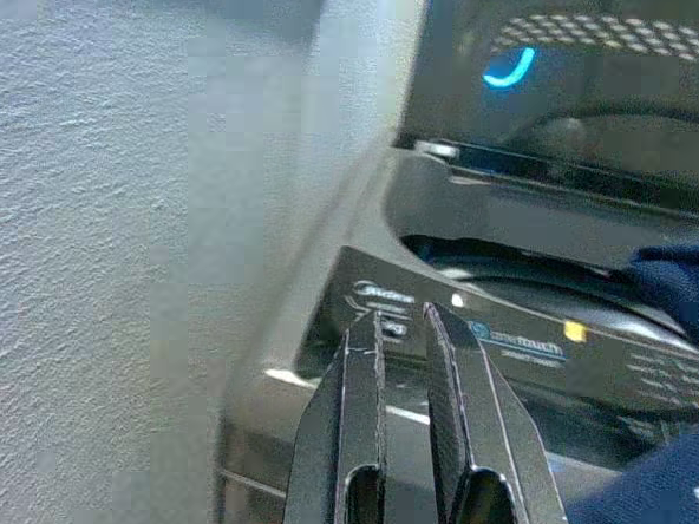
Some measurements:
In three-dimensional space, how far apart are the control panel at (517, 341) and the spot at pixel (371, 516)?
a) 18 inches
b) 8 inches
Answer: b
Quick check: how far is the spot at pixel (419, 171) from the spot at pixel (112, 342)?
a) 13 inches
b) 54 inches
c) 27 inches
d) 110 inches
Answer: a
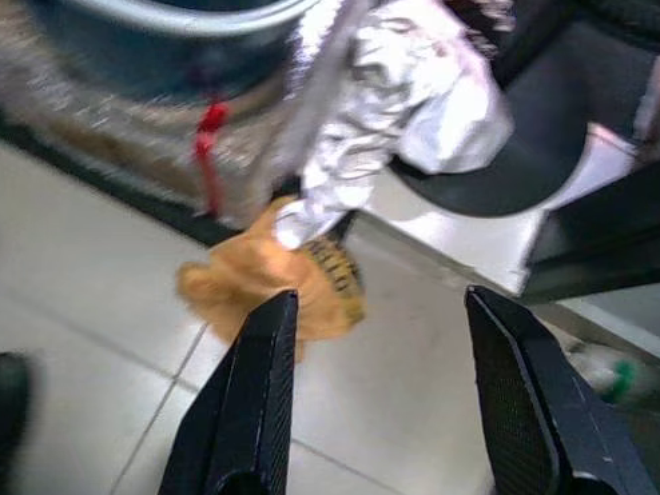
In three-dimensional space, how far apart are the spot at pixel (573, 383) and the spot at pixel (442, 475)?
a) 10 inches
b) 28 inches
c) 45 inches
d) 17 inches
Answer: b
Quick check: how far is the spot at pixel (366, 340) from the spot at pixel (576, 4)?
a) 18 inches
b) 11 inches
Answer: a
